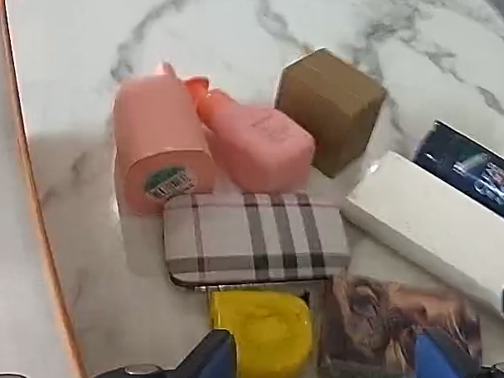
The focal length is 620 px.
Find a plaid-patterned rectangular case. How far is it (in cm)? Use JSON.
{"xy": [218, 238], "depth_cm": 33.7}
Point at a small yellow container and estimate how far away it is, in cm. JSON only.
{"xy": [268, 324], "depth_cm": 31.2}
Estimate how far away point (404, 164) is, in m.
0.40
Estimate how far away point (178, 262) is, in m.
0.32
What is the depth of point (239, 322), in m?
0.31
